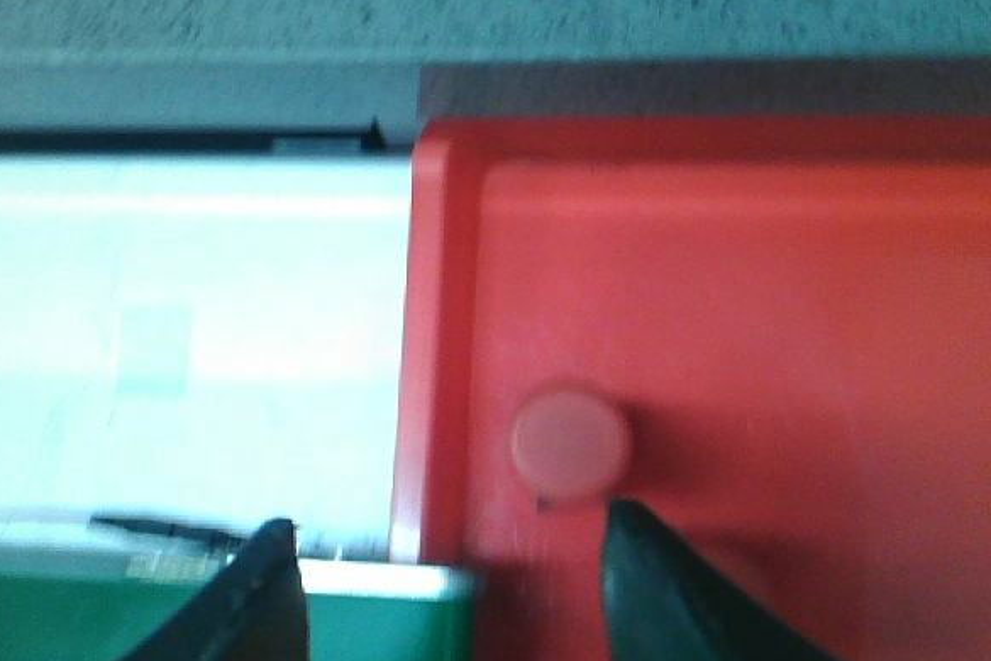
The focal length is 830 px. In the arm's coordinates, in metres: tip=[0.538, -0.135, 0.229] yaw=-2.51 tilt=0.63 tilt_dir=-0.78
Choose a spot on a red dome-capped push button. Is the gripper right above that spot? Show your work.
Red dome-capped push button: at (571, 434)
Where the gripper would land: (523, 571)
Offset right in the image: about 0.018 m
Offset up in the image: about 0.039 m
Image right, in the arm's axes = (cos(yaw), sin(yaw)) = (cos(-2.51), sin(-2.51)) = (-0.807, -0.590)
Image up, in the arm's axes = (-sin(yaw), cos(yaw)) = (0.590, -0.807)
Move = offset right * image right + offset up * image up = 0.018 * (-0.807, -0.590) + 0.039 * (0.590, -0.807) = (0.008, -0.042) m
Goal = tip + move = (0.538, -0.135) + (0.008, -0.042) = (0.546, -0.177) m
Distance to move = sqrt(0.008^2 + (-0.042)^2) = 0.043 m
Lined up (within 0.02 m)? 0.043 >= 0.02, so no
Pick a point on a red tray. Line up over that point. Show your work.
Red tray: at (771, 285)
Where the gripper would land: (523, 571)
Offset right in the image: about 0.098 m
Offset up in the image: about 0.104 m
Image right, in the arm's axes = (cos(yaw), sin(yaw)) = (cos(-2.51), sin(-2.51)) = (-0.807, -0.590)
Image up, in the arm's axes = (-sin(yaw), cos(yaw)) = (0.590, -0.807)
Move = offset right * image right + offset up * image up = 0.098 * (-0.807, -0.590) + 0.104 * (0.590, -0.807) = (-0.018, -0.142) m
Goal = tip + move = (0.538, -0.135) + (-0.018, -0.142) = (0.520, -0.277) m
Distance to move = sqrt((-0.018)^2 + (-0.142)^2) = 0.143 m
Lined up to begin with (within 0.02 m)? 0.143 >= 0.02, so no
